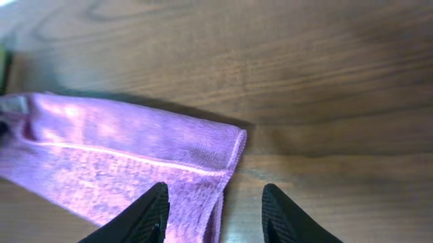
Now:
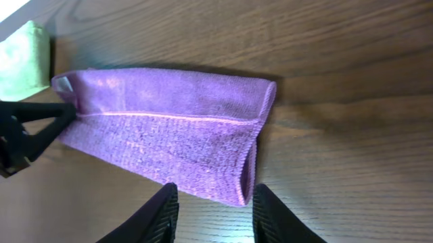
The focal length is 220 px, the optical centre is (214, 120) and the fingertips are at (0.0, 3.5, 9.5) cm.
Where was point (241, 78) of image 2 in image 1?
[211, 123]
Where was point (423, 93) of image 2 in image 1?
[387, 154]
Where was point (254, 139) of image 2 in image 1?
[220, 191]
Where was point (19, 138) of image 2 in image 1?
out of view
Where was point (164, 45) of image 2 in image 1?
[134, 77]
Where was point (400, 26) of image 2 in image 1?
[366, 86]
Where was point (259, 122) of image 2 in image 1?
[227, 173]
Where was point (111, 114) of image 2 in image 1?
[65, 146]
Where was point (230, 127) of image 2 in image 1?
[196, 175]
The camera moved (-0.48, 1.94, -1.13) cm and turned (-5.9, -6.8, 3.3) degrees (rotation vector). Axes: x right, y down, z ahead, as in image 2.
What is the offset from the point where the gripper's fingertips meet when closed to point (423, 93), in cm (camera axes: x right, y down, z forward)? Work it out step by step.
Match in image 1: (387, 154)
Lens distortion: small
Without the rotation = (387, 154) rotated by (5.9, 6.8, -3.3) degrees = (433, 122)
Parallax in y = 122 - 93 = 29 px
Pixels from centre = 122 - 120 = 2 px
Depth = (focal length · move down - pixels from centre · move ahead) / parallax = (220 · 1.94 - 2 · (-1.13)) / 29 = (426.8 - (-2.26)) / 29 = 429.06 / 29 = 14.8 cm
Right of the camera = (x - centre x) · depth / focal length = (423 - 214) · 14.8 / 220 = 14.1 cm
Down from the camera = (y - centre y) · depth / focal length = (93 - 120) · 14.8 / 220 = -1.8 cm
Offset = (right, down, depth) - fingertips = (14.1, -1.8, 14.8) - (0.0, 3.5, 9.5) = (14.1, -5.3, 5.3) cm
Between the fingers? no
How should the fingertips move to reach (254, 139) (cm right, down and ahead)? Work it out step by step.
Match in image 1: (220, 191)
Lens distortion: small
Without the rotation = (220, 191) rotated by (5.9, 6.8, -3.3) degrees = (249, 166)
Parallax in y = 166 - 139 = 27 px
Pixels from centre = 166 - 120 = 46 px
Depth = (focal length · move down - pixels from centre · move ahead) / parallax = (220 · 1.94 - 46 · (-1.13)) / 27 = (426.8 - (-51.98)) / 27 = 478.78 / 27 = 17.7 cm
Right of the camera = (x - centre x) · depth / focal length = (254 - 214) · 17.7 / 220 = 3.2 cm
Down from the camera = (y - centre y) · depth / focal length = (139 - 120) · 17.7 / 220 = 1.5 cm
Offset = (right, down, depth) - fingertips = (3.2, 1.5, 17.7) - (0.0, 3.5, 9.5) = (3.2, -2.0, 8.2) cm
Between the fingers? no
